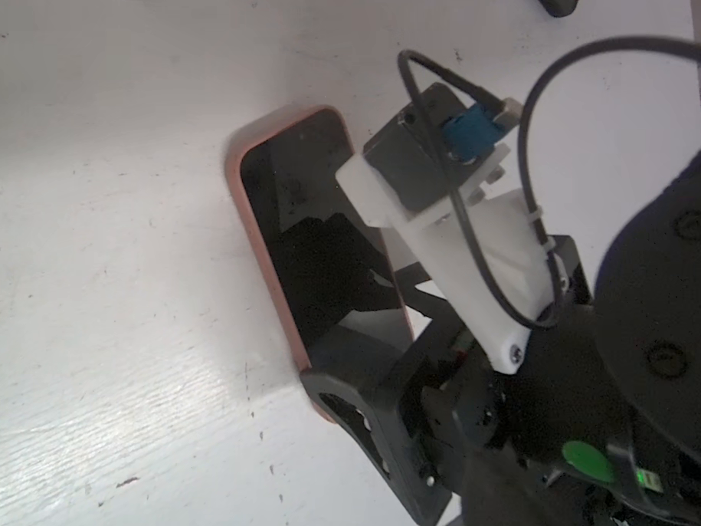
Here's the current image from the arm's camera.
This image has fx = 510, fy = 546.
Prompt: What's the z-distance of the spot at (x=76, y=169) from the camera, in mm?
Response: 195 mm

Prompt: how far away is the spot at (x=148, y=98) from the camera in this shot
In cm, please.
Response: 21.3 cm

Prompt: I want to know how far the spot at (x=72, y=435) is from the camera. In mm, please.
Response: 208 mm

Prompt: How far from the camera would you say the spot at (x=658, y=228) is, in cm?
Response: 15.2 cm

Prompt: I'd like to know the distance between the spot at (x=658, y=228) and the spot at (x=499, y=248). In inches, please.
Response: 2.3 in

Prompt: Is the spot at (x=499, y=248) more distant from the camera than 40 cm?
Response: no

